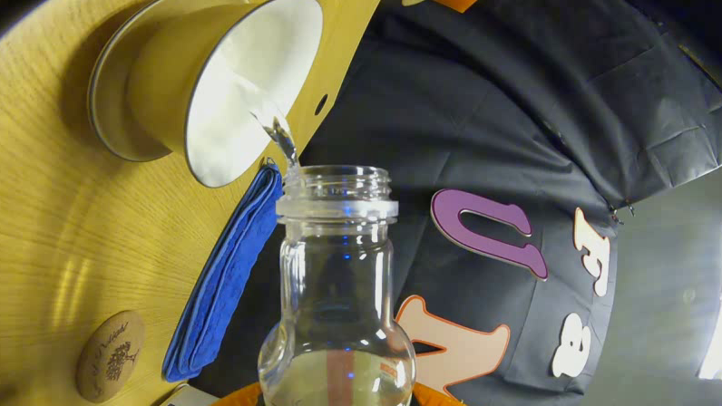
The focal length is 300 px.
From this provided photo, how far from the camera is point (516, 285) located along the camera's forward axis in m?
0.65

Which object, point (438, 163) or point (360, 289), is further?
point (438, 163)

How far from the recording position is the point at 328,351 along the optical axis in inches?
3.15

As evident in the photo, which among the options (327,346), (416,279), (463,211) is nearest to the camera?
(327,346)

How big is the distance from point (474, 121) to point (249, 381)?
96.6cm

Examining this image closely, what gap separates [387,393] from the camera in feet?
0.26

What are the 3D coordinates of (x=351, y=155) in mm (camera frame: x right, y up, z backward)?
(-22, 135, -709)

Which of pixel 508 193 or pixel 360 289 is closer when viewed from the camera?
pixel 360 289

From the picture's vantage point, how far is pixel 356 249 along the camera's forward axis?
0.09 m

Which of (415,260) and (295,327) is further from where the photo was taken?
(415,260)

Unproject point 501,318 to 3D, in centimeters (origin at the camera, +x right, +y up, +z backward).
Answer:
(35.2, -30.3, -59.8)

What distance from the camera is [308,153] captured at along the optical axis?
687 millimetres

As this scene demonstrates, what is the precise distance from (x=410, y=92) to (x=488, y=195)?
40.6cm

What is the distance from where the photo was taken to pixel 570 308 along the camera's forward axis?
27.42 inches

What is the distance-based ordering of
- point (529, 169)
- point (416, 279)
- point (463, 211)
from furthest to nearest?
point (529, 169) → point (463, 211) → point (416, 279)

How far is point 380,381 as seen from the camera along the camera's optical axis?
79 millimetres

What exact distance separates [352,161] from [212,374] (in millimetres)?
619

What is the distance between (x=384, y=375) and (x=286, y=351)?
0.116 ft

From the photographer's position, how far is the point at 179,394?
27.4cm

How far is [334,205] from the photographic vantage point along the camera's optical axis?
88 mm

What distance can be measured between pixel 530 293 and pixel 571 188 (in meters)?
0.55

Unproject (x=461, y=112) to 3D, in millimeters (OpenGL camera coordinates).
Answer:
(306, 326, -821)

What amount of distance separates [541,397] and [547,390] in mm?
36
